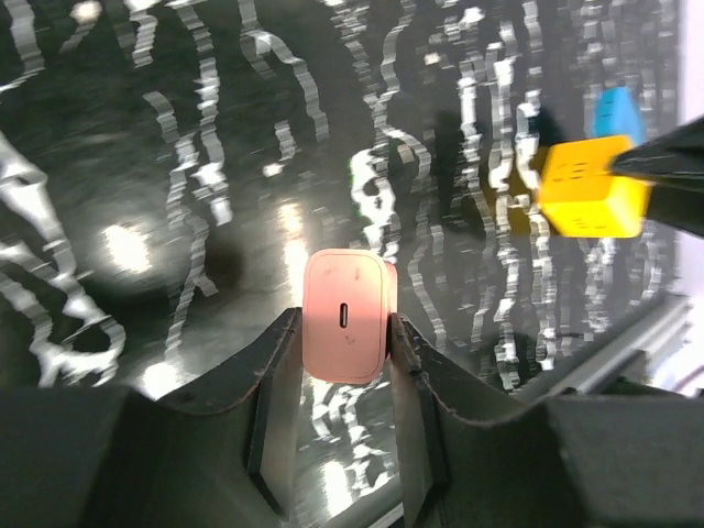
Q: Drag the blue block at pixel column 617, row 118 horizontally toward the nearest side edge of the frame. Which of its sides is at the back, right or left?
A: left
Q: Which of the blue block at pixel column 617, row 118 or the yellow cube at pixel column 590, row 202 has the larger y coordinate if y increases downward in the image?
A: the yellow cube
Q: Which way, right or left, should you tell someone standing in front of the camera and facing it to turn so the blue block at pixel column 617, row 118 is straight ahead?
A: left
